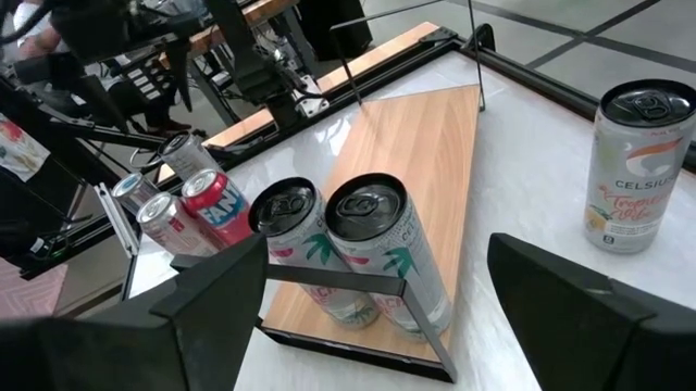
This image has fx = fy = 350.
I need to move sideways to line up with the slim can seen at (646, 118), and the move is 19.9 cm to the right.
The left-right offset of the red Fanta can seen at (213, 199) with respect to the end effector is 19.4 cm to the left.
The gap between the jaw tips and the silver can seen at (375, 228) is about 9.6 cm.
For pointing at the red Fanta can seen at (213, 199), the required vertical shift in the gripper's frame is down.
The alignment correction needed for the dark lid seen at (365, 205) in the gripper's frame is 0.2 cm to the right and 2.9 cm down.
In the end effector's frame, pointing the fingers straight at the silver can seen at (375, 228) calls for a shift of 0.7 cm to the right and 3.5 cm down.
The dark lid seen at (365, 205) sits 11.1 cm from the gripper's fingertips.
